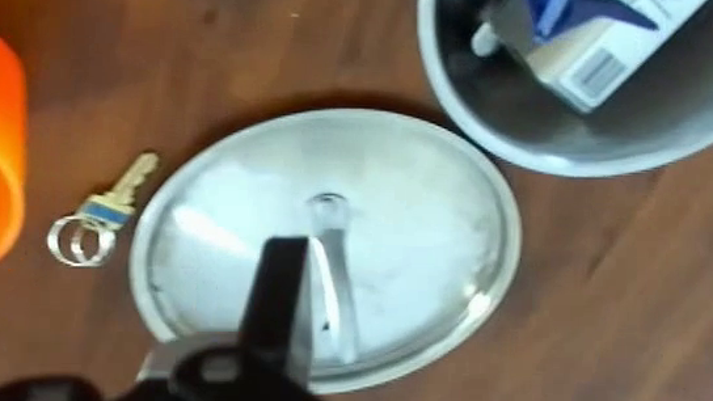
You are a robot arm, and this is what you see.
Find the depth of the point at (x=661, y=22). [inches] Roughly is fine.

About 14 in.

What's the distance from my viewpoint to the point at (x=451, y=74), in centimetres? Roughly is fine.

About 34 cm.

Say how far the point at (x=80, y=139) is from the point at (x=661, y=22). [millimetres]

About 245 mm.

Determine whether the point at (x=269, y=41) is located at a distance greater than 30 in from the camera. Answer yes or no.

No.

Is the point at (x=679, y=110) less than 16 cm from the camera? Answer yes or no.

No.

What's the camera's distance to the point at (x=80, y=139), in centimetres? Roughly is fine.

About 42 cm.

